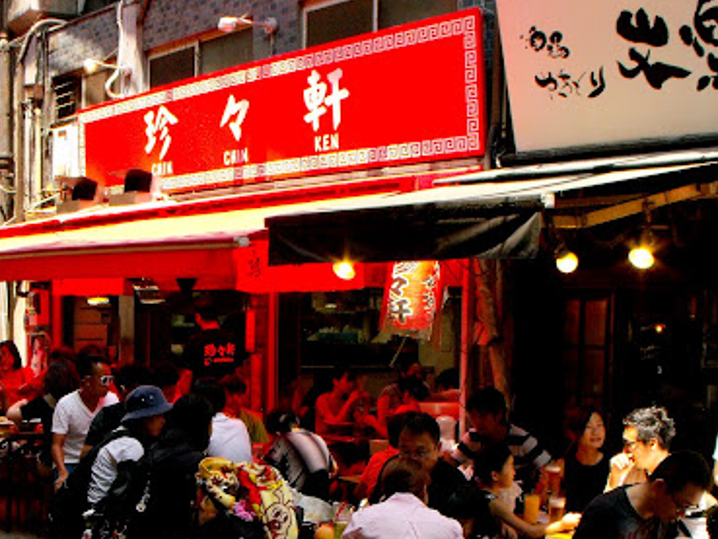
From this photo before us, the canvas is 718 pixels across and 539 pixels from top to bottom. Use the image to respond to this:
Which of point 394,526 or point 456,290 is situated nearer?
point 394,526

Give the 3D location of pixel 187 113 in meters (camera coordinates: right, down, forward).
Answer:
(-2.37, -2.16, 15.23)

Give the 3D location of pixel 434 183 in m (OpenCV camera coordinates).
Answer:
(0.77, -0.87, 11.34)

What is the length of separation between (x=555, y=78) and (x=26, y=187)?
1259 cm

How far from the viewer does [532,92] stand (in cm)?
1036

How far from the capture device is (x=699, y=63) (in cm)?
912

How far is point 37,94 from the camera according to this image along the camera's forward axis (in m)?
19.5

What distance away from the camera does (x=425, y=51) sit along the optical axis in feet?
38.2

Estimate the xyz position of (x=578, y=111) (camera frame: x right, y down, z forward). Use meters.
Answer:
(1.96, -1.41, 10.04)

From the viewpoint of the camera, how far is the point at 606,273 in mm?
10808

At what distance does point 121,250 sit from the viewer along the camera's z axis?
10201 millimetres

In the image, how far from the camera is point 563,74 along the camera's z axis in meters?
10.1

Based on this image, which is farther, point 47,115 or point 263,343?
point 47,115

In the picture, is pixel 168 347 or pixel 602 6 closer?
pixel 602 6

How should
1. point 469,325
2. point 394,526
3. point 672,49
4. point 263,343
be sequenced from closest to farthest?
point 394,526 < point 672,49 < point 469,325 < point 263,343

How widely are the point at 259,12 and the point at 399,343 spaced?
15.4 ft

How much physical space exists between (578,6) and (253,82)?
17.4ft

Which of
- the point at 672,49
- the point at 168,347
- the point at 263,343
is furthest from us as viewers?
the point at 168,347

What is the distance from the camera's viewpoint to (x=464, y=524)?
5.84 m

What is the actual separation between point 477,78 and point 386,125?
55.2 inches

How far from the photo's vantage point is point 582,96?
392 inches

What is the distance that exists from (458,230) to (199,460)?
2494 mm

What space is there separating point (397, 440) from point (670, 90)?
423cm
